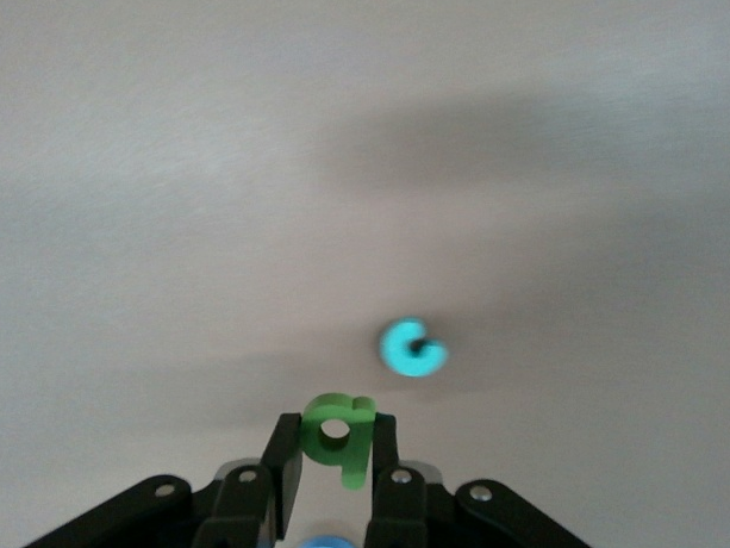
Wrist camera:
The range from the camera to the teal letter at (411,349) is 20 centimetres.
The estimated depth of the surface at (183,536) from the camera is 10 centimetres.
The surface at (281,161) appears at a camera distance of 18 centimetres.
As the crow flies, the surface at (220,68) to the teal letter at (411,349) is 14 centimetres.
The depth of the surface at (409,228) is 19 centimetres.
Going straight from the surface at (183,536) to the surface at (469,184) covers 15 centimetres.
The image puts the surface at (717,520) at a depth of 22 centimetres.
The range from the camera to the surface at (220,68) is 17 centimetres.
